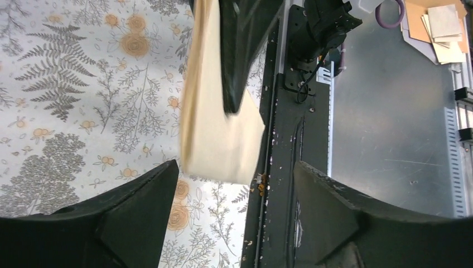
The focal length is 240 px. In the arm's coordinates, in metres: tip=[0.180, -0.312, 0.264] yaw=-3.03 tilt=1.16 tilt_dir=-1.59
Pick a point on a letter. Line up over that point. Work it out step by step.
Letter: at (215, 131)
Going straight down, the gripper lands at: (234, 166)
Offset right in the image ≈ -0.021 m
Offset up in the image ≈ 0.009 m
Image right, in the arm's axes = (cos(yaw), sin(yaw)) = (cos(-3.03), sin(-3.03)) = (-0.994, -0.111)
Image up, in the arm's axes = (-sin(yaw), cos(yaw)) = (0.111, -0.994)
Move = offset right × image right + offset up × image up = -0.021 × (-0.994, -0.111) + 0.009 × (0.111, -0.994) = (0.022, -0.007) m
Goal = tip + move = (0.180, -0.312) + (0.022, -0.007) = (0.202, -0.319) m
Length of the move = √(0.022² + (-0.007)²) = 0.023 m
Lined up to begin with (within 0.02 m)? 0.023 ≥ 0.02, so no
